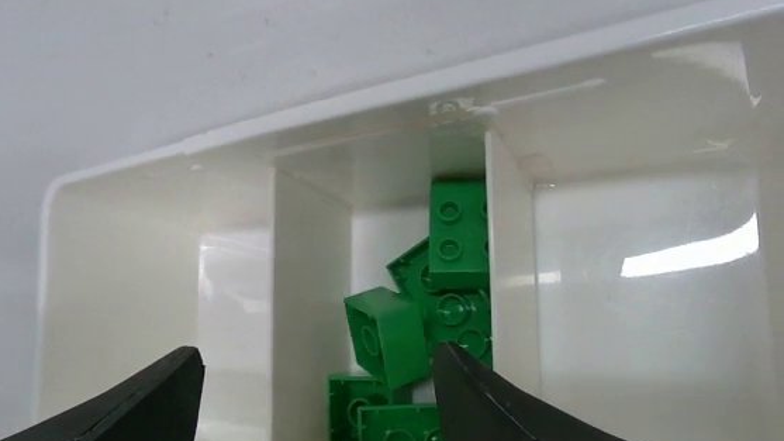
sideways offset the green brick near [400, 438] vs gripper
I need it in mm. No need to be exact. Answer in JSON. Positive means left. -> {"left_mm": -30}
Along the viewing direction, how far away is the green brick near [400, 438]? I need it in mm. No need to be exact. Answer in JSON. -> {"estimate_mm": 217}
